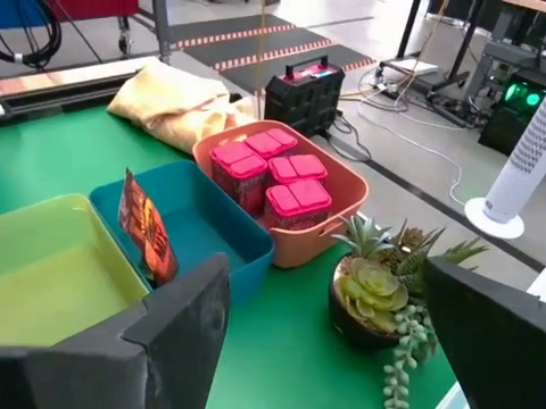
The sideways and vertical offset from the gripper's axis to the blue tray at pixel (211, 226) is 11.5 cm left and 13.1 cm down.
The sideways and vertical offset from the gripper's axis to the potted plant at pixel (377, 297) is 6.3 cm right and 13.5 cm down.
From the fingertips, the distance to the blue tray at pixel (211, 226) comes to 37.7 cm.
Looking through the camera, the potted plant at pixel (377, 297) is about 33.1 cm away.
